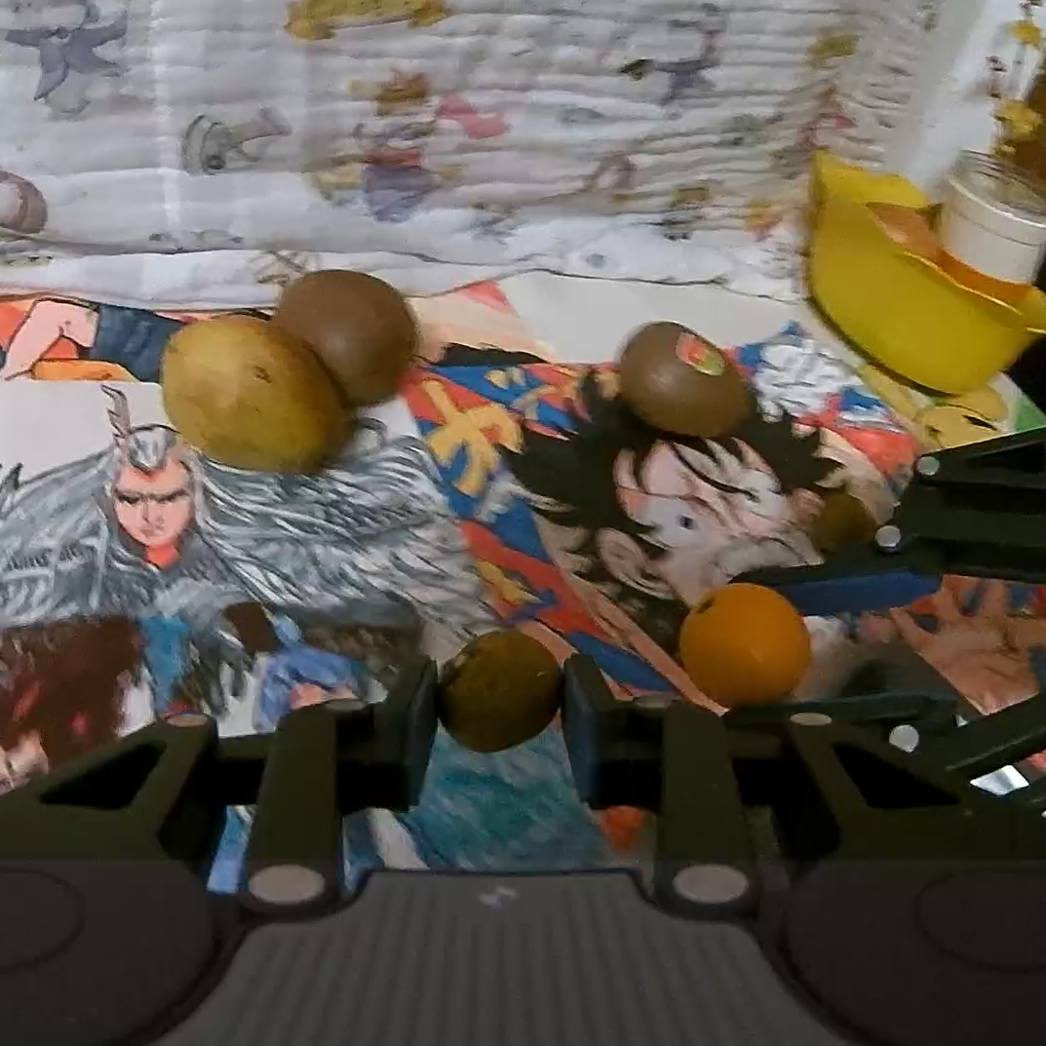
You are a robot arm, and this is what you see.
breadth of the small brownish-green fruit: 3 cm
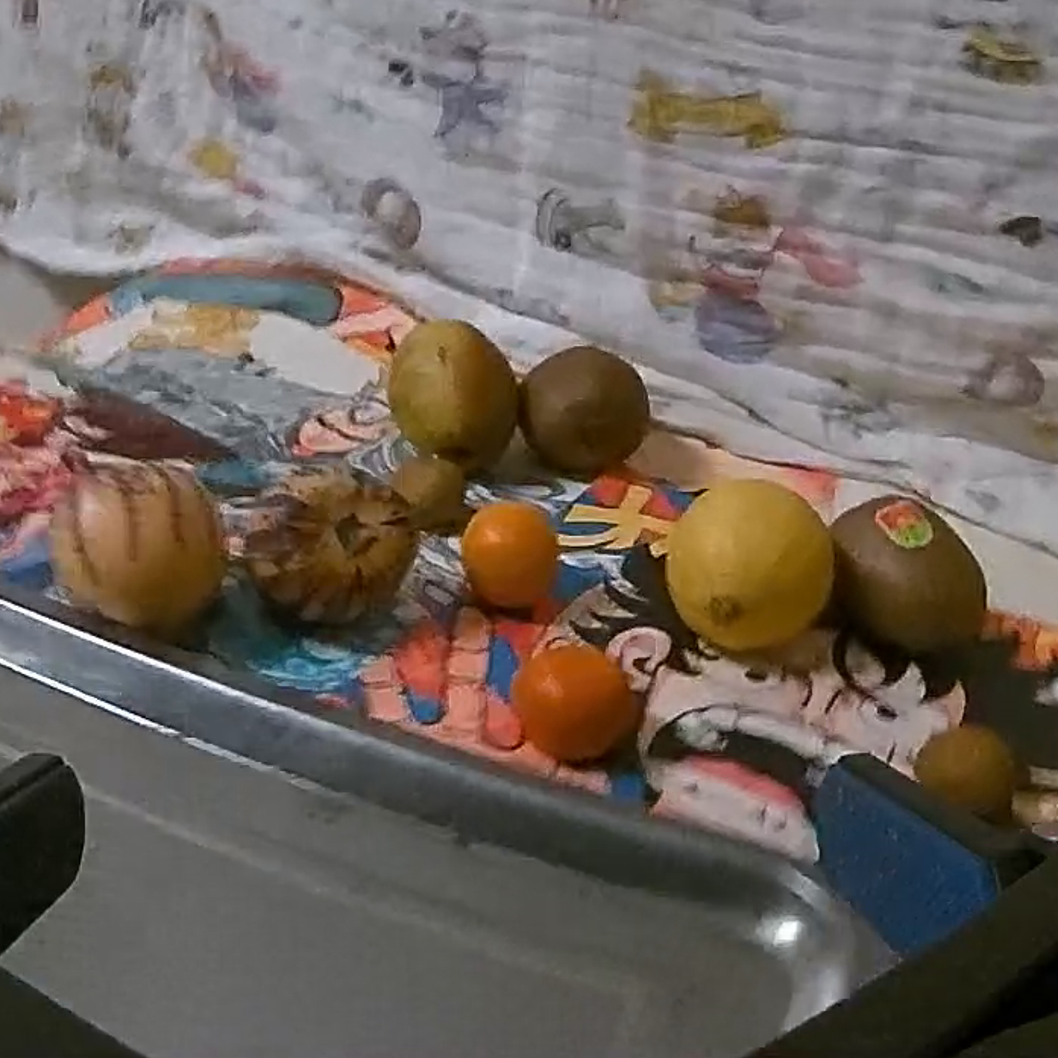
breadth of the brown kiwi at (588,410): 6 cm
